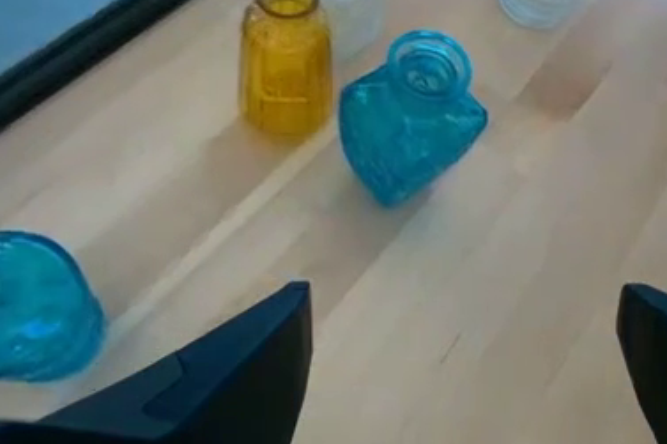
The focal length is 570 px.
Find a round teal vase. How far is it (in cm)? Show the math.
Pixel: (0, 306)
Endpoints: (2, 378), (7, 230)
Size in the image = sqrt((7 - 2)^2 + (378 - 230)^2) = 148 px
True size: about 6.8 cm
Depth = focal length * true size / size in the image = 570 * 6.8 / 148 = 26.2 cm
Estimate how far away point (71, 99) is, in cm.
39.0
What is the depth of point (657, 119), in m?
0.49
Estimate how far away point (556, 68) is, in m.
0.49
